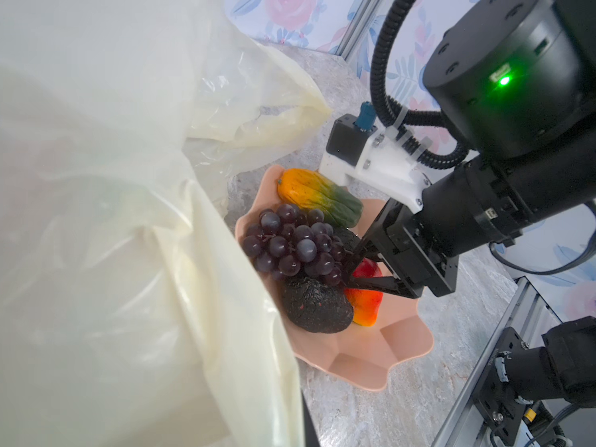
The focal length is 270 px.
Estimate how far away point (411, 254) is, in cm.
20.3
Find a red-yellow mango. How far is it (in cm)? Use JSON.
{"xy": [365, 297], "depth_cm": 29.2}
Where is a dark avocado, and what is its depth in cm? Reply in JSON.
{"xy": [315, 304], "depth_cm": 25.2}
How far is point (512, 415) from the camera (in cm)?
37.1
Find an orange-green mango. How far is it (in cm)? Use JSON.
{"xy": [317, 198], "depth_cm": 31.0}
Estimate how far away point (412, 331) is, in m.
0.30
